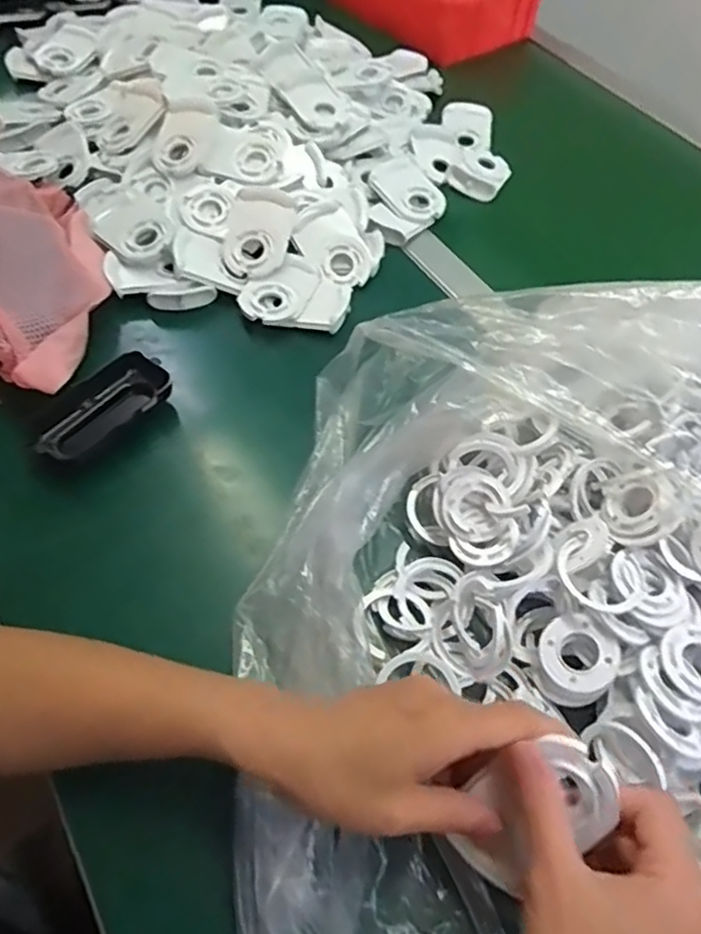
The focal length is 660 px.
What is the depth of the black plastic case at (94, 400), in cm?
49.6
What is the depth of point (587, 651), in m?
0.382
